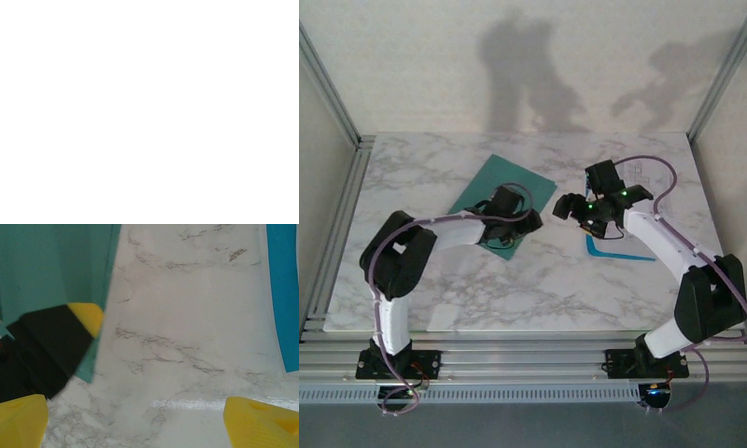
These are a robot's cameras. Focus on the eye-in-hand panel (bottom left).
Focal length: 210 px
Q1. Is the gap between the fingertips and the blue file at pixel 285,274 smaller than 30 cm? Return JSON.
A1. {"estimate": true}

